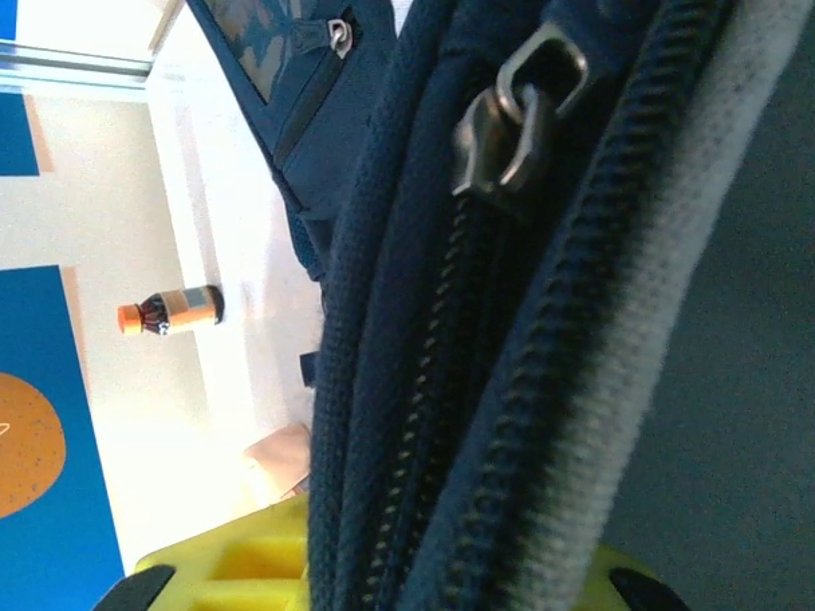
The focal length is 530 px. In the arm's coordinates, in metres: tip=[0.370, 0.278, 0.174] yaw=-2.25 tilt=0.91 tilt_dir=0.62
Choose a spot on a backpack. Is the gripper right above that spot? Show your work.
Backpack: pixel (554, 148)
Spot straight below the gripper: (723, 352)
Error right in the picture ≈ 0.028 m, after correcting for the viewing angle (in raw pixels, the point is left of the landing spot)
Error up in the picture ≈ 0.060 m
Picture right, in the arm's axes = (cos(yaw), sin(yaw)) = (cos(-2.25), sin(-2.25)) = (-0.628, -0.778)
Picture up, in the arm's axes = (-sin(yaw), cos(yaw)) = (0.778, -0.628)
Move = error right × picture right + error up × picture up = 0.028 × (-0.628, -0.778) + 0.060 × (0.778, -0.628) = (0.029, -0.059) m
New position = tip + move = (0.370, 0.278) + (0.029, -0.059) = (0.399, 0.219) m
Length of the move = √(0.029² + (-0.059)²) = 0.066 m
Lined up (within 0.02 m)? 0.066 ≥ 0.02, so no
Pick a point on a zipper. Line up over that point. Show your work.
Zipper: pixel (337, 34)
Spot straight below the gripper: (723, 352)
Error right in the picture ≈ -0.127 m
Error up in the picture ≈ 0.116 m
Picture right, in the arm's axes = (cos(yaw), sin(yaw)) = (cos(-2.25), sin(-2.25)) = (-0.628, -0.778)
Picture up, in the arm's axes = (-sin(yaw), cos(yaw)) = (0.778, -0.628)
Move = error right × picture right + error up × picture up = -0.127 × (-0.628, -0.778) + 0.116 × (0.778, -0.628) = (0.170, 0.026) m
New position = tip + move = (0.370, 0.278) + (0.170, 0.026) = (0.540, 0.304) m
Length of the move = √(0.170² + 0.026²) = 0.172 m
Lined up already (within 0.02 m)? 0.172 ≥ 0.02, so no
